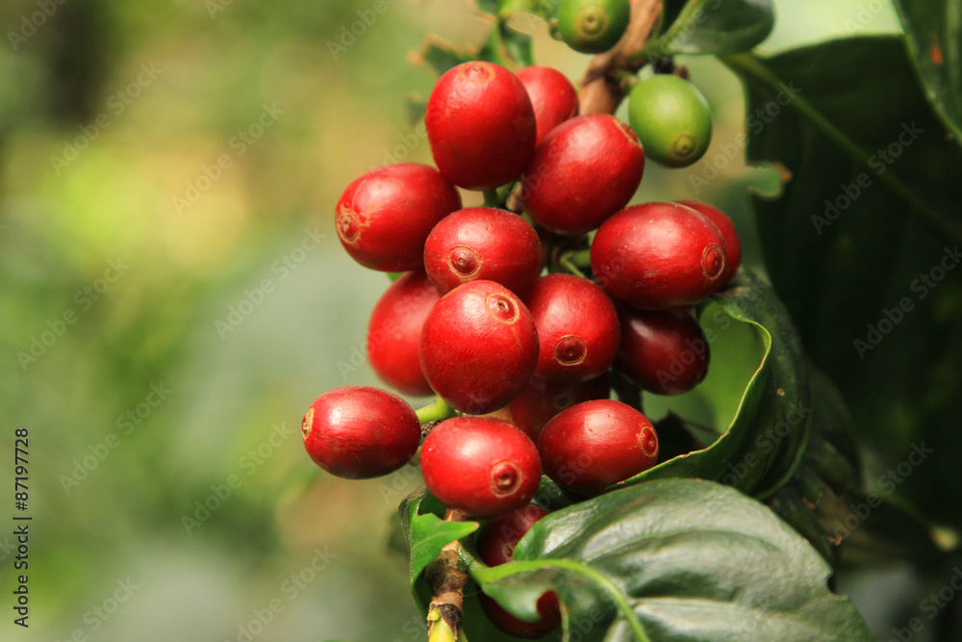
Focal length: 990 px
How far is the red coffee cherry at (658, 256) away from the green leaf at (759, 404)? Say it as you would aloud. Two centimetres
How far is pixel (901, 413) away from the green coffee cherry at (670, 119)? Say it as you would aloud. Eight centimetres
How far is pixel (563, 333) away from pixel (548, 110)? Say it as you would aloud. Four centimetres
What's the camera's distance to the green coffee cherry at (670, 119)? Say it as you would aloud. Twelve centimetres
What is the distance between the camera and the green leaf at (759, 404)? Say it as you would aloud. Eleven centimetres
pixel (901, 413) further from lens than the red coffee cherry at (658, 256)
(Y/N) Y
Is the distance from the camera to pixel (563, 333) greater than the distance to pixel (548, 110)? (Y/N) N
